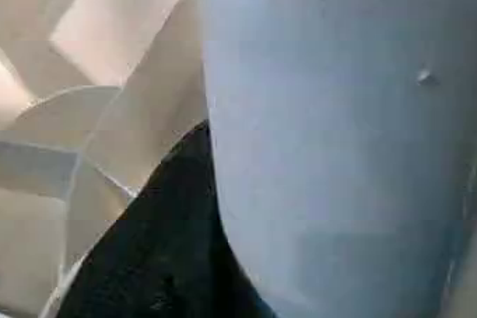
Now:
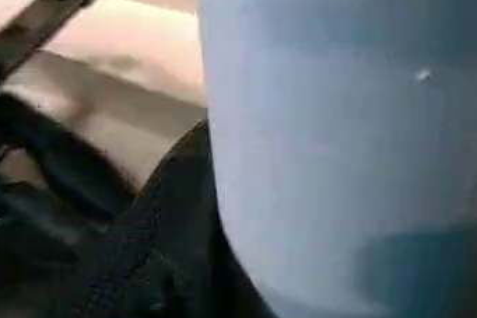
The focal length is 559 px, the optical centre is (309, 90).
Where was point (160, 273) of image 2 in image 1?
on the gripper
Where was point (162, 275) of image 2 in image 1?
on the gripper
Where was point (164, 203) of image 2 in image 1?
on the gripper
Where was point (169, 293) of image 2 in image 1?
on the gripper
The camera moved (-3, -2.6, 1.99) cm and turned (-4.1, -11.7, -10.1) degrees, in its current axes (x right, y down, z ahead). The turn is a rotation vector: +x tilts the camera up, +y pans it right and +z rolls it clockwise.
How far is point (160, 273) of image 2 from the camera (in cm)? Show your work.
Same point in image 1: it moves with the camera, so can't triangulate
Estimated depth ~ 6.1 cm
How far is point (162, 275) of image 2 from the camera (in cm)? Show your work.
Same point in image 1: it moves with the camera, so can't triangulate
Estimated depth ~ 6.1 cm
